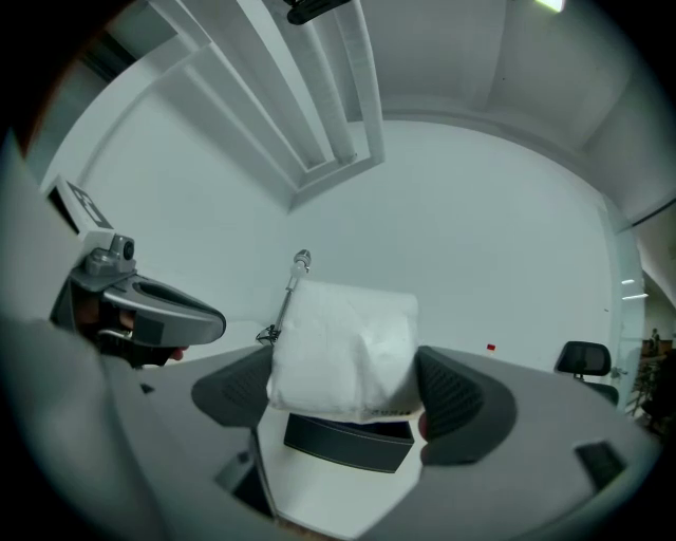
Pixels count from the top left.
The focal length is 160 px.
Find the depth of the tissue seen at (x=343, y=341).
Somewhere near 3.2 inches.
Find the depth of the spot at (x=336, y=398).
Somewhere near 2.7 inches.
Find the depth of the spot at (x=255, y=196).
Somewhere near 28.7 inches.
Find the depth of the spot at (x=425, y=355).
Somewhere near 2.9 inches.
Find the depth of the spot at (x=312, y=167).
Somewhere near 41.2 inches.
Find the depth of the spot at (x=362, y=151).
Somewhere near 37.4 inches.
